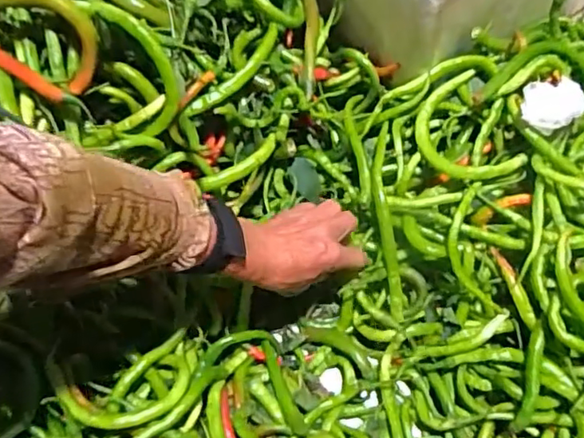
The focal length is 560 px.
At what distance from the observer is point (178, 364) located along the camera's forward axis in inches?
22.05

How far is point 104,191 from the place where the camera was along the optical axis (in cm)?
35.3

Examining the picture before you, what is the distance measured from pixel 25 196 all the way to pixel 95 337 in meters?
0.308

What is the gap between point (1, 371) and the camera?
0.569 metres

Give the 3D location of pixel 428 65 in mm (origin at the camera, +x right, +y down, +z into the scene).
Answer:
(152, -170, 616)

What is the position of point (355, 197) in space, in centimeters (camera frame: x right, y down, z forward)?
(6.9, -2.3, 60.3)

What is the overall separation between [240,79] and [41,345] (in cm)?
33.5

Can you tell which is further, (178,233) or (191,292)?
(191,292)

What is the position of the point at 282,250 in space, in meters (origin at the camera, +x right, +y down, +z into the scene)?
(-0.008, 0.029, 0.524)

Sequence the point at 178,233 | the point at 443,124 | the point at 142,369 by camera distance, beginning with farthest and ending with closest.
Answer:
the point at 443,124 → the point at 142,369 → the point at 178,233

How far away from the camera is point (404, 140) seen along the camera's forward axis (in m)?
0.660

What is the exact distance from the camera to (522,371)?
543 mm

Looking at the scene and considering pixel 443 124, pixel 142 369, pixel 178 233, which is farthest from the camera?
pixel 443 124

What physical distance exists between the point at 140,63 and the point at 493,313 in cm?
44.4

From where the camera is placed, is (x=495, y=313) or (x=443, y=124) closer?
(x=495, y=313)

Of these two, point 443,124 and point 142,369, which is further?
point 443,124

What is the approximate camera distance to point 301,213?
567mm

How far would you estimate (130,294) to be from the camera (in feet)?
2.005

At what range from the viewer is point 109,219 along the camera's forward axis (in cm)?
36.0

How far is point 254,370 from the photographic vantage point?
2.024 feet

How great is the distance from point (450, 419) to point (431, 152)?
0.932ft

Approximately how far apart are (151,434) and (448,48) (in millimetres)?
495

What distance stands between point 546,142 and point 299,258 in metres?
0.279
